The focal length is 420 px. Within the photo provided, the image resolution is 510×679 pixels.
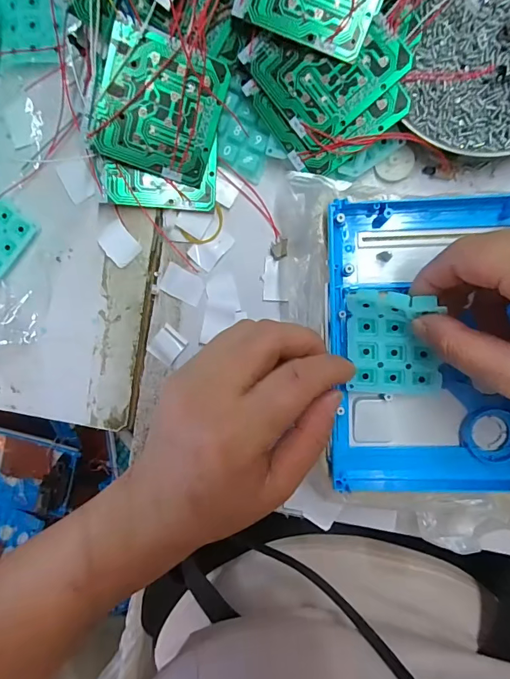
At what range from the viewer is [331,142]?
24.7 centimetres

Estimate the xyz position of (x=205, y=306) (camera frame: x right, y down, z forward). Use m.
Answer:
(-0.033, -0.022, 0.282)

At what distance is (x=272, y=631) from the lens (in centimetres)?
22.0

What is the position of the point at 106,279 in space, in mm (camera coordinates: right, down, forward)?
(-98, -40, 276)

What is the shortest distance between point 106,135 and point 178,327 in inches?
4.86

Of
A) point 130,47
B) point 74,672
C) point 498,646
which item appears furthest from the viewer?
point 74,672

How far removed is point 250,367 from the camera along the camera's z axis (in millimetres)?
191

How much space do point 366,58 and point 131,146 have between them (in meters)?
0.143

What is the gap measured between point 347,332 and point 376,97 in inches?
5.33

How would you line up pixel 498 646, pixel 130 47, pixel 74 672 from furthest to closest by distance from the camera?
pixel 74 672 → pixel 498 646 → pixel 130 47

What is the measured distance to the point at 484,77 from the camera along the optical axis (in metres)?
0.240

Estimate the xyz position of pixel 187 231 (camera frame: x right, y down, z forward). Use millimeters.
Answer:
(-45, -72, 277)

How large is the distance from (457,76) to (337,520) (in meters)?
0.285

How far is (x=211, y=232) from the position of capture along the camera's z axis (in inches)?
11.06

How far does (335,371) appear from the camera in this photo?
19.8 cm

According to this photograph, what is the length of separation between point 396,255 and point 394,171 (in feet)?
0.198

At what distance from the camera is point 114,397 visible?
28.1cm

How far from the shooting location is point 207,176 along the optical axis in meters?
0.268

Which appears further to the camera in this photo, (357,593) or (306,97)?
(357,593)

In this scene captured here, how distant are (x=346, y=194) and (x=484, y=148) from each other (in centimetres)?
8.7

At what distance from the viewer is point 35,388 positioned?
0.288 metres

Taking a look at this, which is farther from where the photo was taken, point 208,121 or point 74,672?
point 74,672

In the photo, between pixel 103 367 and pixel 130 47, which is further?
pixel 103 367
